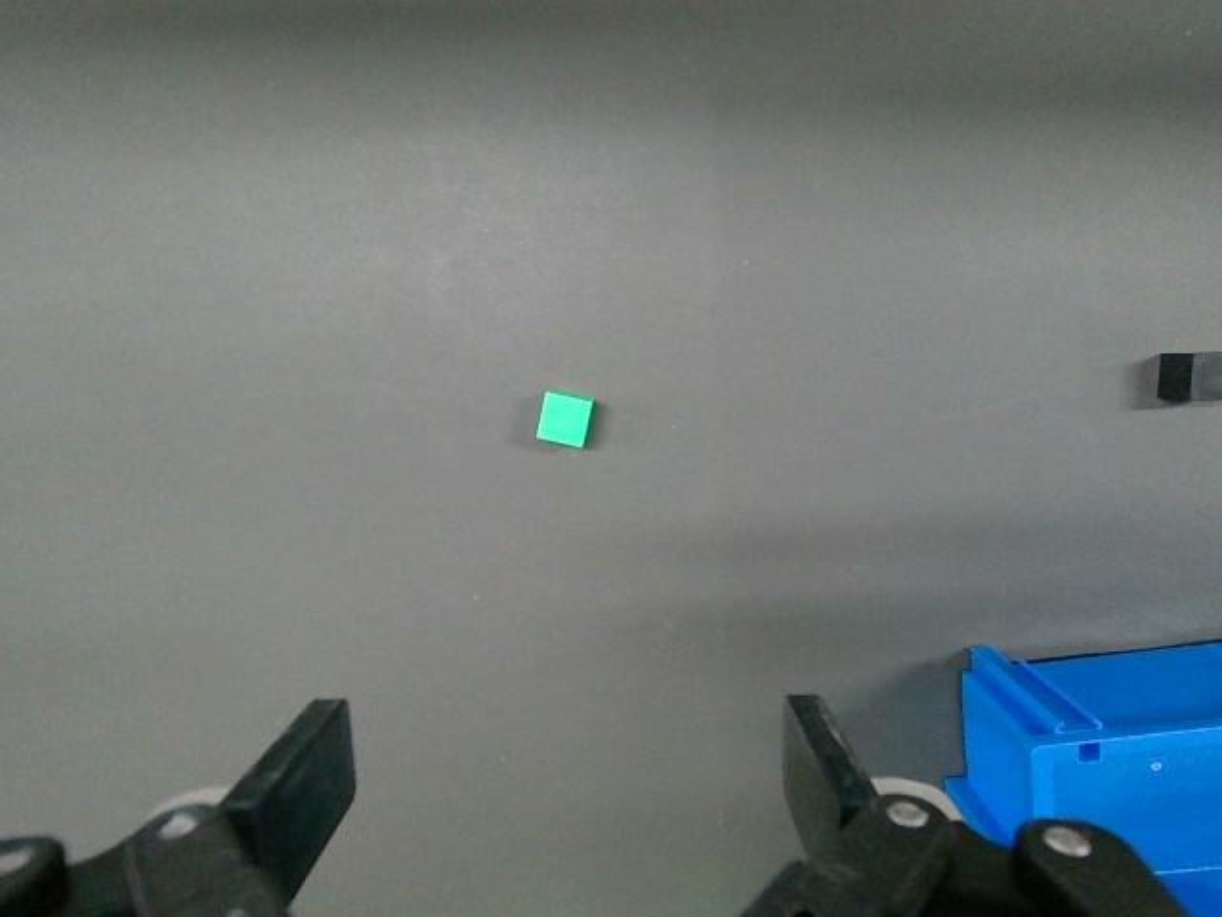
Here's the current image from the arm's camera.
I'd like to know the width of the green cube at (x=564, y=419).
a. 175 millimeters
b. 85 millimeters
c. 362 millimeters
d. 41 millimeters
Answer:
d
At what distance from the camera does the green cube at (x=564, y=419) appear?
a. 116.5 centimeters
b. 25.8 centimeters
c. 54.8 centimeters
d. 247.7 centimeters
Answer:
c
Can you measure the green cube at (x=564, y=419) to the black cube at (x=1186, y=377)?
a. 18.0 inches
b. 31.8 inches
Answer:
a
